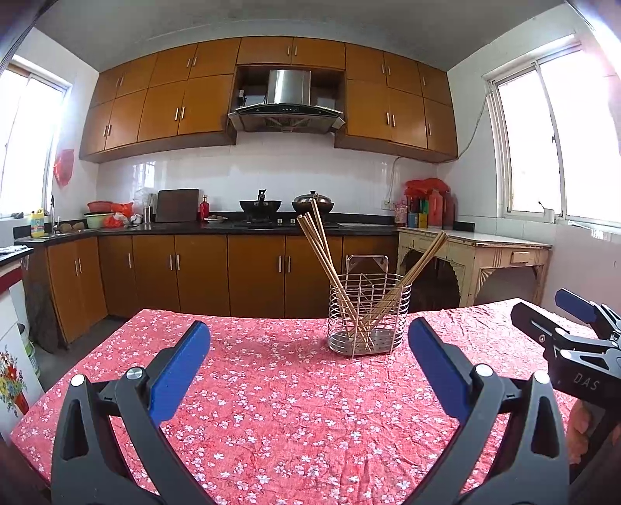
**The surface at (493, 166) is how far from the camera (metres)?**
Relative to the camera, the surface at (493, 166) sits at a depth of 1.387 metres.

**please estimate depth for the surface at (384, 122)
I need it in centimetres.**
The surface at (384, 122) appears at a camera distance of 166.4 centimetres.

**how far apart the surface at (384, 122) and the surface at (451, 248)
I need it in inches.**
Taking depth into account, the surface at (384, 122) and the surface at (451, 248) are 48.8 inches apart.

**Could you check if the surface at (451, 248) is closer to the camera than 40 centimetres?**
No

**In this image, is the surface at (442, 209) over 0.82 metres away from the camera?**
Yes

